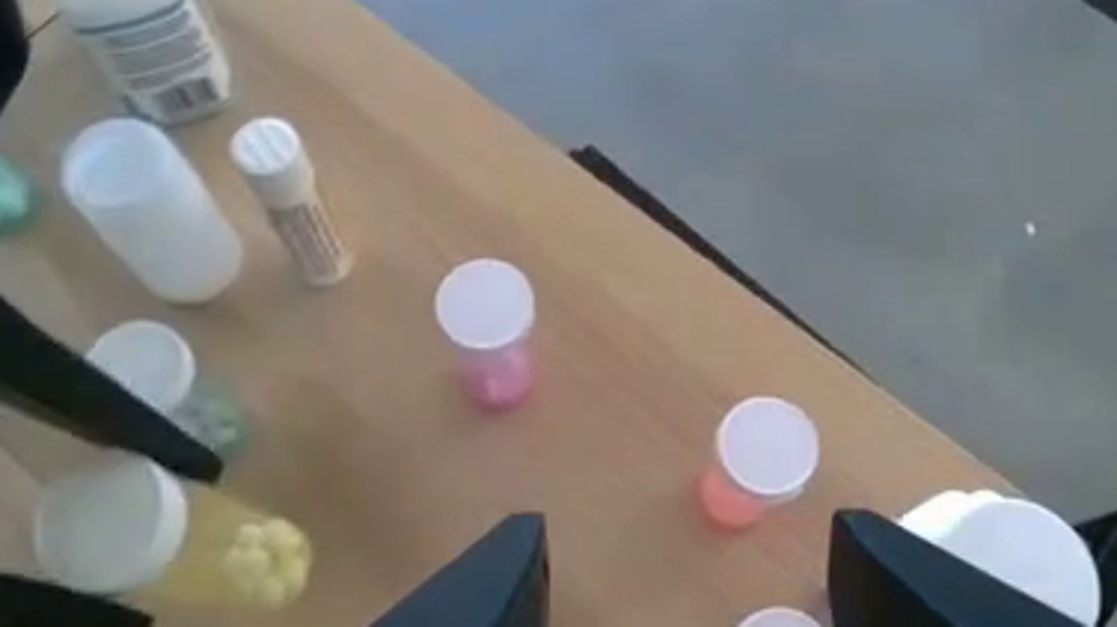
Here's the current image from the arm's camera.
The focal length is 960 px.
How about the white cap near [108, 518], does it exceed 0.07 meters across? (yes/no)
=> no
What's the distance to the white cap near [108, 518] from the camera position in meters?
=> 0.205 meters
